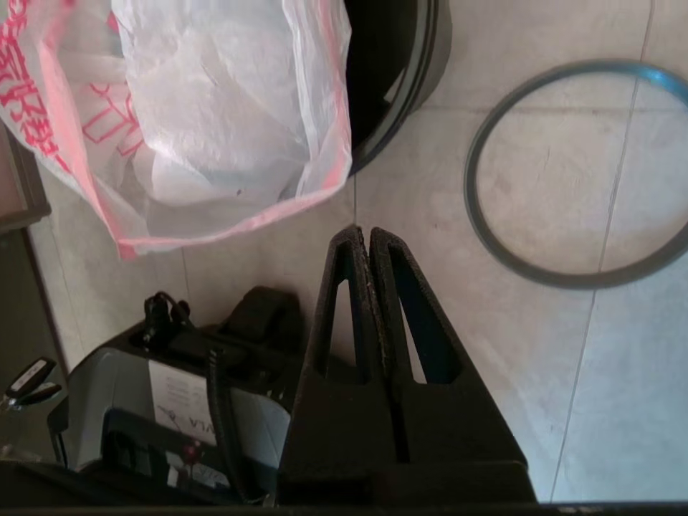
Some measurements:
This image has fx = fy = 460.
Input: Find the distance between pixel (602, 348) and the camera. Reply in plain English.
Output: Estimated at 57.0 centimeters.
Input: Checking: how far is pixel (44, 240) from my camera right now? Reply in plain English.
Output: That's 86.2 centimeters.
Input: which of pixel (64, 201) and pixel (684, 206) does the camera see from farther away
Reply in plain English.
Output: My answer is pixel (64, 201).
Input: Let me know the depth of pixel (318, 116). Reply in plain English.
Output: Estimated at 30.0 centimeters.
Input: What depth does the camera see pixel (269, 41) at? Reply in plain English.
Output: Somewhere near 28.9 centimeters.
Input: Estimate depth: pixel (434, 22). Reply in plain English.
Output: It's about 28.8 centimeters away.
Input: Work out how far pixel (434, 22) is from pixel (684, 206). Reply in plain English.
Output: Estimated: 37.2 centimeters.
